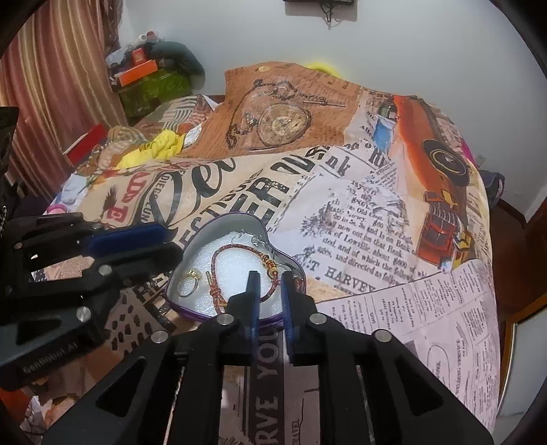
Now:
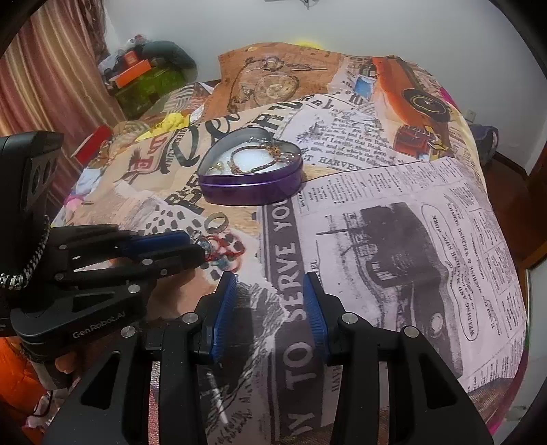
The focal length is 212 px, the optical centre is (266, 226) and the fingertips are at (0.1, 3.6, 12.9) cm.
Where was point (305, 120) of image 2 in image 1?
[316, 196]
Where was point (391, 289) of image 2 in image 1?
out of view
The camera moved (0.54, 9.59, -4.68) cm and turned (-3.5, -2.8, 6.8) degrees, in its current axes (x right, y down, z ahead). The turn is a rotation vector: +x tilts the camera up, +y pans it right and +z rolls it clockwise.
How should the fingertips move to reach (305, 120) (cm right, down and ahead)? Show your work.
In image 1: (316, 196)
Lens distortion: too large to triangulate
Depth by eye ≈ 26.9 cm
Right of the camera ≈ 5.5 cm
Down from the camera ≈ -15.0 cm
From the fingertips = (right, down, depth) - fingertips = (5.5, -15.0, 26.9) - (0.1, 3.6, 12.9) = (5.4, -18.6, 14.0) cm
Between the fingers? no
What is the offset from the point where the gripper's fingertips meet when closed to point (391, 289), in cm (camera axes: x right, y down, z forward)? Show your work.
In image 1: out of view, so can't triangulate
Depth by eye ≈ 11.9 cm
Right of the camera ≈ 8.4 cm
Down from the camera ≈ 4.2 cm
From the fingertips = (right, down, depth) - fingertips = (8.4, 4.2, 11.9) - (0.1, 3.6, 12.9) = (8.3, 0.6, -1.0) cm
Between the fingers? no
